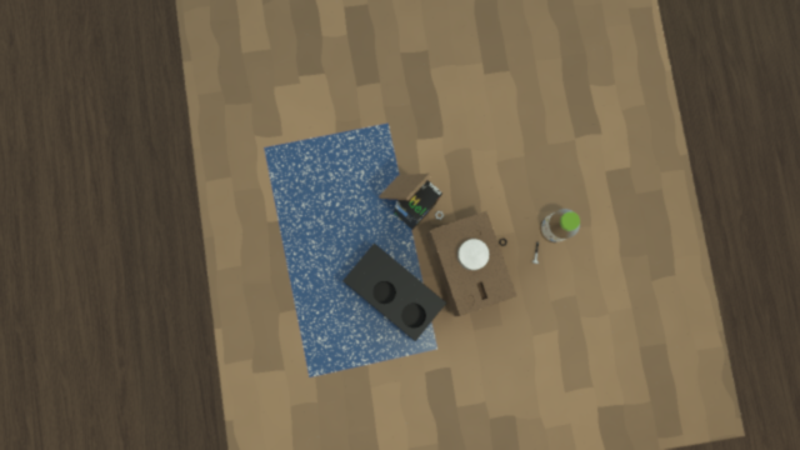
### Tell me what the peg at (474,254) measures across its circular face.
4.8 centimeters

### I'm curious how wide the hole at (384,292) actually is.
3.8 centimeters

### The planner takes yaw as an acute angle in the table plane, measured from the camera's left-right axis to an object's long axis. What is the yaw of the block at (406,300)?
39°

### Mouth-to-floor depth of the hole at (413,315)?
3.7 centimeters

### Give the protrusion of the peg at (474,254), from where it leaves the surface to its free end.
2.4 centimeters

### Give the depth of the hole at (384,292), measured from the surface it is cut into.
3.5 centimeters

